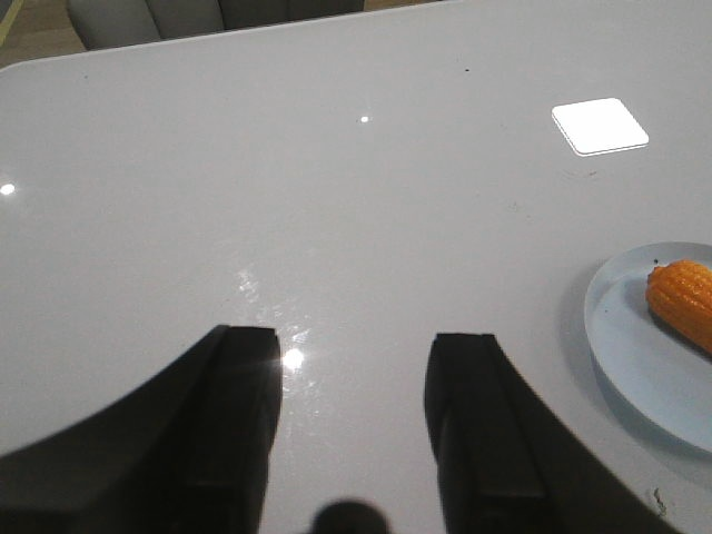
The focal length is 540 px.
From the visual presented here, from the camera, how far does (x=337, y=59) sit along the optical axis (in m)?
0.717

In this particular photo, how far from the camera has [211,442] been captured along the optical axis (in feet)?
0.276

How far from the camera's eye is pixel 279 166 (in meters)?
0.587

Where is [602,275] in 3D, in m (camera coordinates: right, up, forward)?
(0.203, -0.027, 0.454)

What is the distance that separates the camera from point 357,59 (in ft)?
2.341

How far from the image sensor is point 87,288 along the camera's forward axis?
0.494m

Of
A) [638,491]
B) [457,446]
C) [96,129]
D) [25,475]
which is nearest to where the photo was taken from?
[25,475]

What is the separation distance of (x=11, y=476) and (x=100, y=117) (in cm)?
68.0

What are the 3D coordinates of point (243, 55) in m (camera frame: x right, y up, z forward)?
(-0.153, 0.252, 0.737)

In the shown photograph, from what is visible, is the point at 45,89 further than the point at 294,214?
Yes

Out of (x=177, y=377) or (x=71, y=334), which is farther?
(x=71, y=334)

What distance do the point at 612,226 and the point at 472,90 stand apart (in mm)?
244

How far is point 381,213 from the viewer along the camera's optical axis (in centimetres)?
53.3

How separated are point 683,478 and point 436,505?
16.3 cm

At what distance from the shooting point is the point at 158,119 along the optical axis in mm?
654

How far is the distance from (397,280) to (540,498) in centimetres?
40.8

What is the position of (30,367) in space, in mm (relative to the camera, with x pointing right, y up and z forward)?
(-263, -101, 444)

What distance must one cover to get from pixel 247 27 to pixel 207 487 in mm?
1059

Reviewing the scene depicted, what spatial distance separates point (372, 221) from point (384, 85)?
0.228 metres

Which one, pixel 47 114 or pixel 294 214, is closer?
pixel 294 214

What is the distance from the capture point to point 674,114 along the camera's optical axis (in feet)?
1.973

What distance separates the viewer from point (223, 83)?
694mm

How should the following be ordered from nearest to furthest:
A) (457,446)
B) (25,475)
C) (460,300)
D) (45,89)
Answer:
(25,475) < (457,446) < (460,300) < (45,89)
